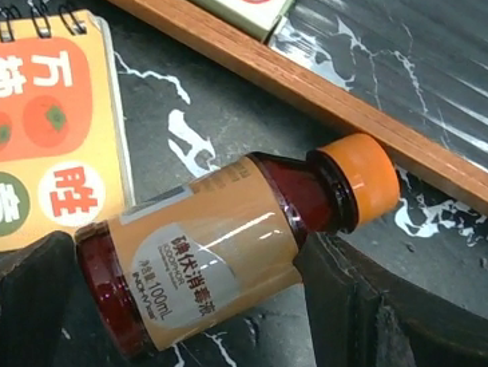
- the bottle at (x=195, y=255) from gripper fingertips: 0.3 inches
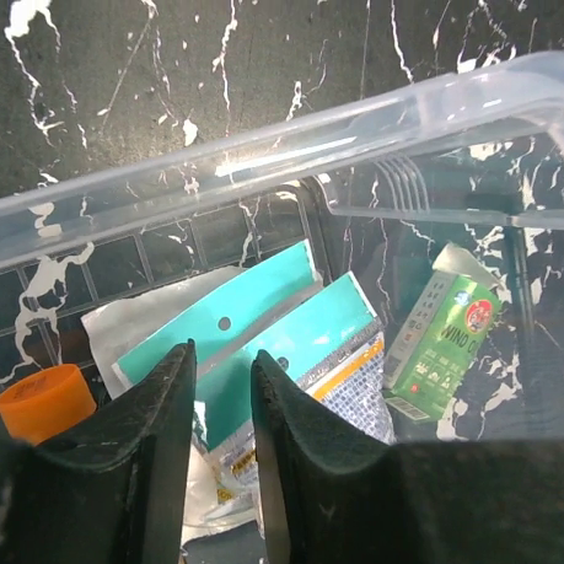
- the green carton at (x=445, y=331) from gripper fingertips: 4.1 inches
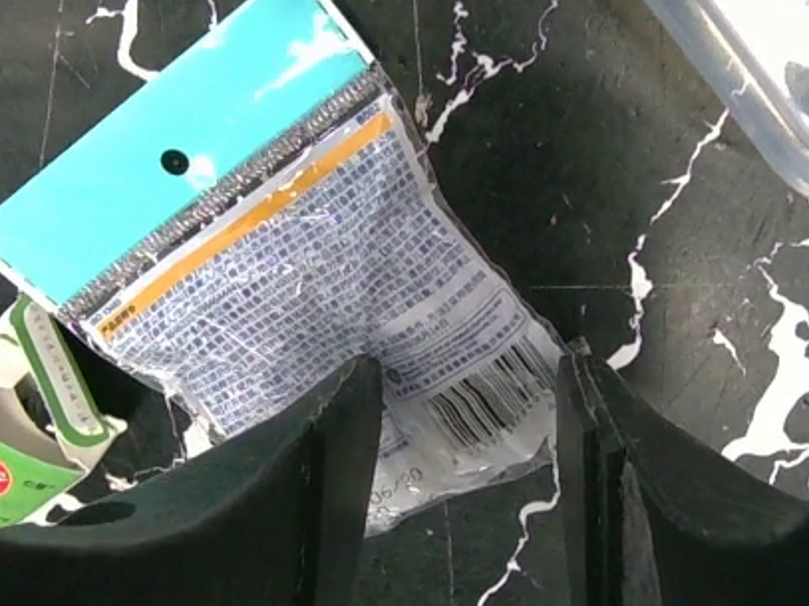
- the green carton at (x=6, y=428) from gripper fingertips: 3.5 inches
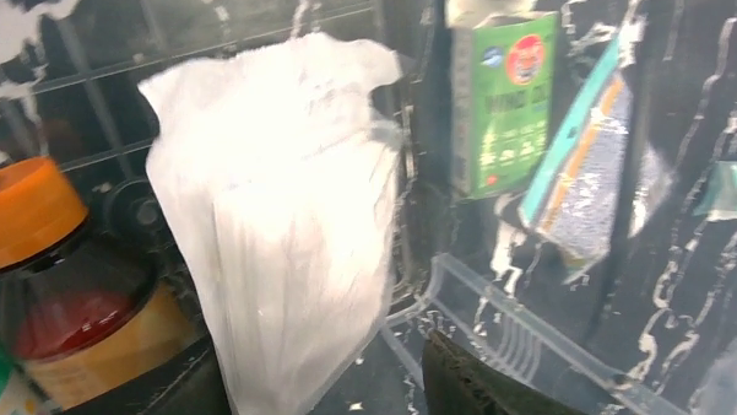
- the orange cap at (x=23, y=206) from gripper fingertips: 3.4 inches
